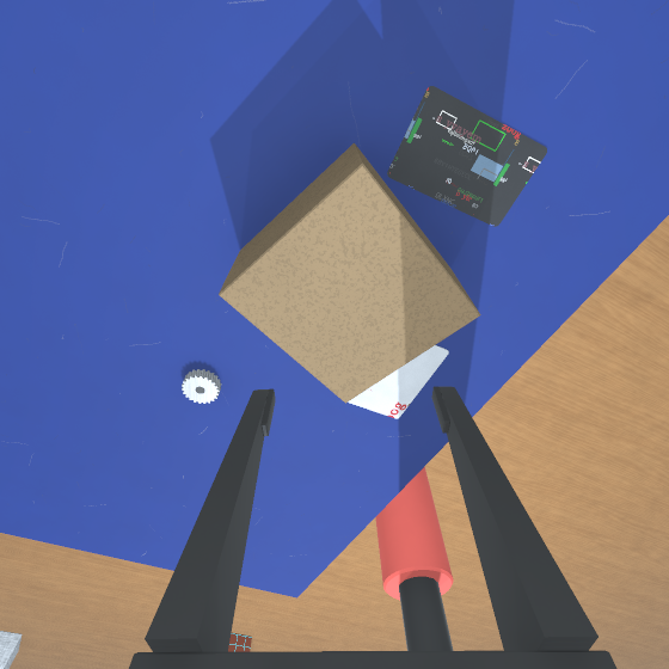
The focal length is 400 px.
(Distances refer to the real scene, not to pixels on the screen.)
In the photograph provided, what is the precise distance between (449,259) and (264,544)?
405 mm

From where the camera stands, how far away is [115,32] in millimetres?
210

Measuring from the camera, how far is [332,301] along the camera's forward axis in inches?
8.82

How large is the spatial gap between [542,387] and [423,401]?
3.803 feet

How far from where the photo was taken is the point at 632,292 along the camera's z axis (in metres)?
1.138

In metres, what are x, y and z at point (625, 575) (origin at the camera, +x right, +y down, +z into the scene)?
(1.503, 1.244, 2.045)

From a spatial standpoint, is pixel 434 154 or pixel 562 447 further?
pixel 562 447

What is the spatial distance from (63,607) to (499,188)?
290.5cm

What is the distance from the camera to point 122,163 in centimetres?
24.5

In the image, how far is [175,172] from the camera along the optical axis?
249 mm

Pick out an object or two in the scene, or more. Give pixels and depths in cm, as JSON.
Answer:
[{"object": "box", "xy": [348, 281], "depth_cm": 21.7}, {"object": "card", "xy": [465, 158], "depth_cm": 24.6}, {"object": "gear", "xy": [201, 386], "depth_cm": 33.3}]

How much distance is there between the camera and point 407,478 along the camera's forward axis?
0.419m

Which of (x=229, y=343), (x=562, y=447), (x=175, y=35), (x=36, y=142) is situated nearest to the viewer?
(x=175, y=35)

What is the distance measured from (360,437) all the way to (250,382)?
0.121 meters

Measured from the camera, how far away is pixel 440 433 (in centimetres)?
38.2

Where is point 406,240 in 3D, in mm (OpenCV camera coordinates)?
(37, -49, 205)

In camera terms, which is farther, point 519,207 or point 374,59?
point 519,207

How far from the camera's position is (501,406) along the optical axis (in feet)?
4.516
